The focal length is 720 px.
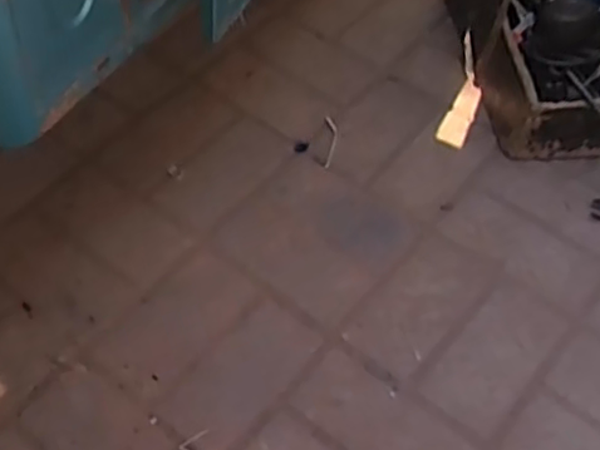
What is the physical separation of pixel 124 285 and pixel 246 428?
0.715 ft

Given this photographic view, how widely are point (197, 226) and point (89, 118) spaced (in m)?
0.228

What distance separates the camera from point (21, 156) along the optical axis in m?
0.890

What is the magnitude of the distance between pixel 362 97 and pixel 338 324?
34.1cm

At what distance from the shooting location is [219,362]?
76.2 centimetres

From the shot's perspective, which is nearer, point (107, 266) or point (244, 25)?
point (107, 266)

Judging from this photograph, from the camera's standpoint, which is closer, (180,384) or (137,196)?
(180,384)

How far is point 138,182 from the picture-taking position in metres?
0.893

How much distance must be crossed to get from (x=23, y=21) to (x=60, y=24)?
0.044 m

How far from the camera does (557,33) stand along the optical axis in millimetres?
961

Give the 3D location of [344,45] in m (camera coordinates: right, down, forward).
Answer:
(0.060, -0.255, 1.063)

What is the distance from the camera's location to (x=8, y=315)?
767 millimetres

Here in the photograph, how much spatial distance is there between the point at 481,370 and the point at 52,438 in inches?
17.88

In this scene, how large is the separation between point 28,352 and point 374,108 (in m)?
0.541

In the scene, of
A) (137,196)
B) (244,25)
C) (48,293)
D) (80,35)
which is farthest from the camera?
(244,25)

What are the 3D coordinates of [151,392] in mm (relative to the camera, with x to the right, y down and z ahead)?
(-157, 178, 736)

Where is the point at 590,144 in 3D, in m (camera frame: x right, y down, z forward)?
(0.352, -0.096, 0.931)

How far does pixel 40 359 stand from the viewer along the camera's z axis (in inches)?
29.17

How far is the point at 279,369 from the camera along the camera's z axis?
765mm

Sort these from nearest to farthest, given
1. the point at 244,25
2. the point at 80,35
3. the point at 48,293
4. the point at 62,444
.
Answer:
the point at 80,35, the point at 62,444, the point at 48,293, the point at 244,25

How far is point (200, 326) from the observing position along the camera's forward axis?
30.77 inches

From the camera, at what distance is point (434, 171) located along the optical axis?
934 millimetres

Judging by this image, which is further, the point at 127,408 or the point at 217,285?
the point at 217,285
